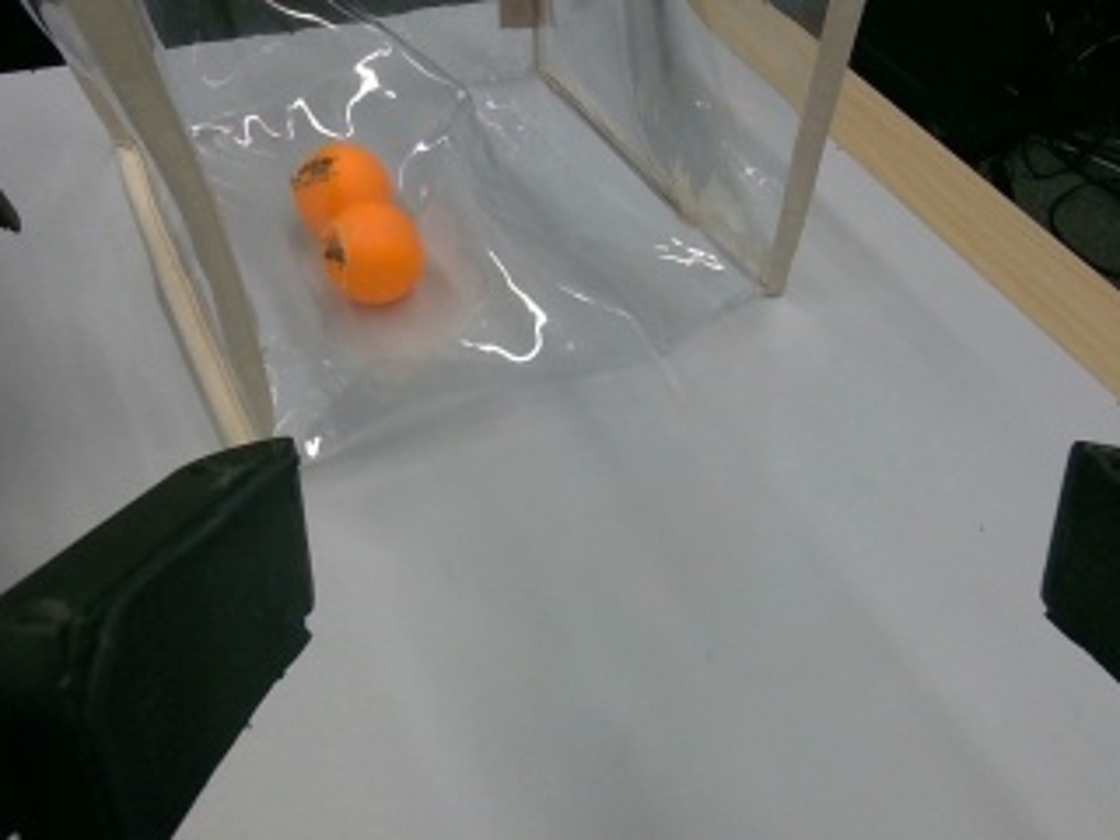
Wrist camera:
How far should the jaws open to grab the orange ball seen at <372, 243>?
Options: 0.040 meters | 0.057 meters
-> 0.040 meters
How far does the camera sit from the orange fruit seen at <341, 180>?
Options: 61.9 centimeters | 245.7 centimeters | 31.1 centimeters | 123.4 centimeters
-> 31.1 centimeters
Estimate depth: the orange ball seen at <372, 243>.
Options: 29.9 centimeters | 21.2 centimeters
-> 29.9 centimeters
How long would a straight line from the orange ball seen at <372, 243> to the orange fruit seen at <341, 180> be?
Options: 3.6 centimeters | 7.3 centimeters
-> 3.6 centimeters
